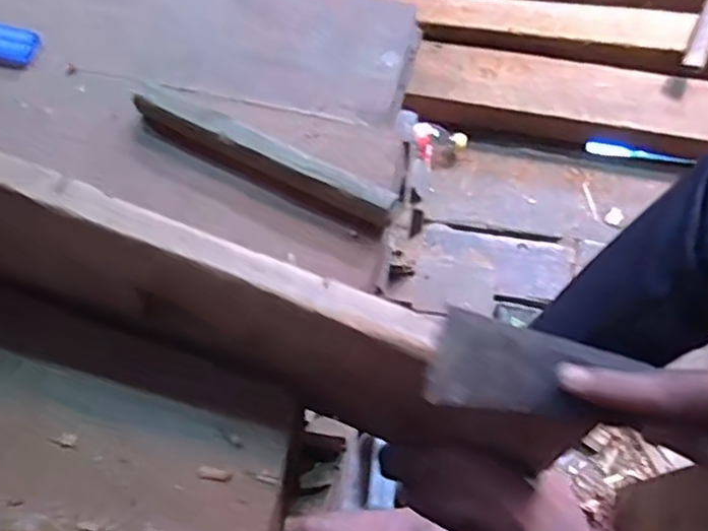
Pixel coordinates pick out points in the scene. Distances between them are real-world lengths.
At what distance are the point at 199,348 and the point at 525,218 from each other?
2.952 ft

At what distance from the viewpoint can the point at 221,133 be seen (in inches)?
17.10

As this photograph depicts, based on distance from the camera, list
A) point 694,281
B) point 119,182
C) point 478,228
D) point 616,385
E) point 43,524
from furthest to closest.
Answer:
point 478,228, point 694,281, point 119,182, point 43,524, point 616,385

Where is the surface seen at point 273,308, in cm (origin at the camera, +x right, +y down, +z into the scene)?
(-4.0, 2.2, 33.9)

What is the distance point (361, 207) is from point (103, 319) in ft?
0.559

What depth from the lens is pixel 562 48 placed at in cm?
123.5

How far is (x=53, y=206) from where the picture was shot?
338 millimetres

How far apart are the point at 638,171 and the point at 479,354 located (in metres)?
1.046

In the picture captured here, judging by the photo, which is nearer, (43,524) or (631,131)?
(43,524)

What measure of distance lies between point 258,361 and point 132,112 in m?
0.202

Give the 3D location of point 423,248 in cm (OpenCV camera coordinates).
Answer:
(11.7, -2.8, 116.8)

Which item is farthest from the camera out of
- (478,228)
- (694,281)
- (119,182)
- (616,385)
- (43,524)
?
(478,228)

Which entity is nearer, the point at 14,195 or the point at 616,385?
the point at 616,385

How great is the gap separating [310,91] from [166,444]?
25.2 centimetres

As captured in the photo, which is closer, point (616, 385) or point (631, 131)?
point (616, 385)

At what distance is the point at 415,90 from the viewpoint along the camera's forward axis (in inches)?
47.40

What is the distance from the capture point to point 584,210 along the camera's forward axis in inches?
47.69

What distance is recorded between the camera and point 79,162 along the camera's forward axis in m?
0.451

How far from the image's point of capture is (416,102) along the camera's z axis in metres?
1.207

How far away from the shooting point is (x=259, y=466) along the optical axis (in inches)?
14.41

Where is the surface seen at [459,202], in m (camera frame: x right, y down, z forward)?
(0.183, -0.109, 1.205)

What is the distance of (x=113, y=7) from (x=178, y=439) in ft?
1.056

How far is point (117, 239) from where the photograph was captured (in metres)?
0.340
